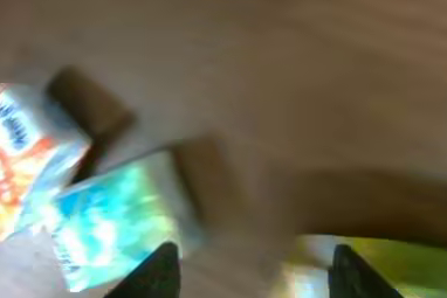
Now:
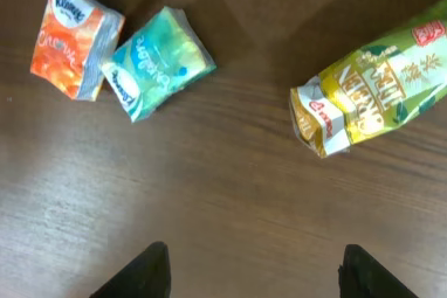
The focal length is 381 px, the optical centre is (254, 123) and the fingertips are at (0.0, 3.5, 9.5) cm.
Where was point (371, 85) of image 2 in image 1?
out of view
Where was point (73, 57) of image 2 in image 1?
[6, 190]
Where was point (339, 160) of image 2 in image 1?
out of view
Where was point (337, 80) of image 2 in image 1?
out of view
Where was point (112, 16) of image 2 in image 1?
[70, 145]
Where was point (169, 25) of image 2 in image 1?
[139, 188]
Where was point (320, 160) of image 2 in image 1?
out of view
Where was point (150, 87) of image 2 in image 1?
[101, 261]
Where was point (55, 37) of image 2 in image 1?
out of view
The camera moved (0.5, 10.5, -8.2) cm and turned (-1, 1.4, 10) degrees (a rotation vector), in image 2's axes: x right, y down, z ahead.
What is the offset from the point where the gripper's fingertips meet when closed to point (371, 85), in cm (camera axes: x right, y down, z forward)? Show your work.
Match in image 1: out of view, so can't triangulate
Depth by eye ≈ 21.5 cm
Right of the camera = (x - centre x) * depth / focal length = (371 - 254) * 21.5 / 381 = 6.6 cm
Down from the camera = (y - centre y) * depth / focal length = (85 - 123) * 21.5 / 381 = -2.1 cm
From the fingertips = (right, down, depth) - fingertips = (6.6, -2.1, 21.5) - (0.0, 3.5, 9.5) = (6.6, -5.6, 12.0) cm
Between the fingers? no
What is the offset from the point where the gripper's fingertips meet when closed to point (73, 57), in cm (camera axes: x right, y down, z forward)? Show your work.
Match in image 1: (6, 190)
Lens distortion: small
With the camera's turn undone = (6, 190) rotated by (1, -1.4, -10) degrees = (9, 228)
Parallax in y = 228 - 57 = 171 px
Pixels from centre = 228 - 123 = 105 px
Depth = (focal length * move down - pixels from centre * move ahead) / parallax = (381 * 10.5 - 105 * (-8.2)) / 171 = (4000.5 - (-861)) / 171 = 4861.5 / 171 = 28.4 cm
Right of the camera = (x - centre x) * depth / focal length = (73 - 254) * 28.4 / 381 = -13.5 cm
Down from the camera = (y - centre y) * depth / focal length = (57 - 123) * 28.4 / 381 = -4.9 cm
From the fingertips = (right, down, depth) - fingertips = (-13.5, -4.9, 28.4) - (0.0, 3.5, 9.5) = (-13.5, -8.4, 18.9) cm
Between the fingers? no
